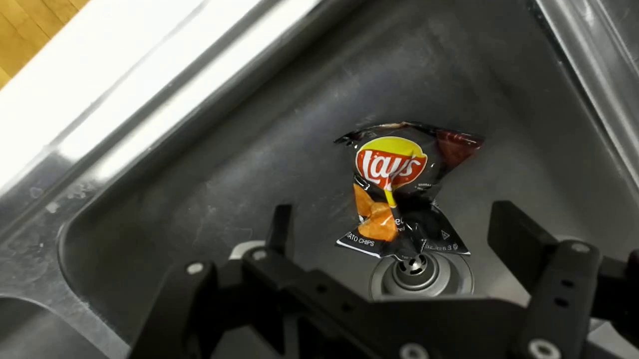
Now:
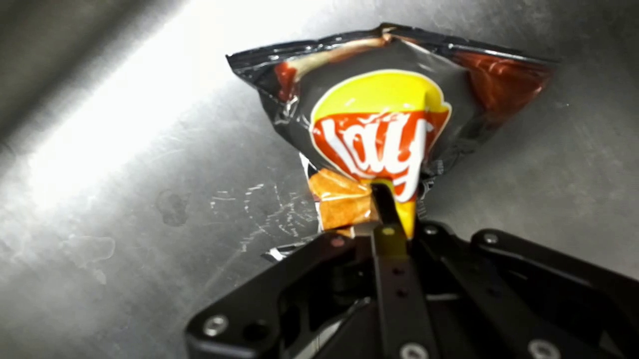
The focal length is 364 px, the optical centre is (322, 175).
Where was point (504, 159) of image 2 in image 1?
[476, 175]
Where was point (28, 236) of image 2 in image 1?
[200, 229]
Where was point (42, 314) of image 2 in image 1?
hidden
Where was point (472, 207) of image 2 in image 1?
[460, 201]
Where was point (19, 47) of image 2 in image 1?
[218, 125]
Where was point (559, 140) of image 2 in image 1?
[504, 164]
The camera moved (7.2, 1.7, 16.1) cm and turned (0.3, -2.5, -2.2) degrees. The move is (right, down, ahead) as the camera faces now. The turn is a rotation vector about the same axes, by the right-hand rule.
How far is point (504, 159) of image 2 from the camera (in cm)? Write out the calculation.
Same point in image 1: (476, 175)
Lens distortion: small
Without the rotation = (476, 175) rotated by (-0.3, 2.5, 2.2) degrees = (495, 183)
Shift in y = 183 - 159 = 24 px
Pixels from centre = 183 - 175 = 8 px
Depth = (focal length * move down - pixels from centre * move ahead) / shift = (364 * 1.7 - 8 * 16.1) / 24 = (618.8 - 128.8) / 24 = 490 / 24 = 20.4 cm
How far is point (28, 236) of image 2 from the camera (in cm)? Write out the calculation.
Same point in image 1: (200, 229)
Lens distortion: small
Without the rotation = (200, 229) rotated by (-0.3, 2.5, 2.2) degrees = (215, 226)
Shift in x = 215 - 28 = 187 px
Pixels from centre = 215 - 322 = -107 px
Depth = (focal length * move right - pixels from centre * move ahead) / shift = (364 * 7.2 - (-107) * 16.1) / 187 = (2620.8 - (-1722.7)) / 187 = 4343.5 / 187 = 23.2 cm
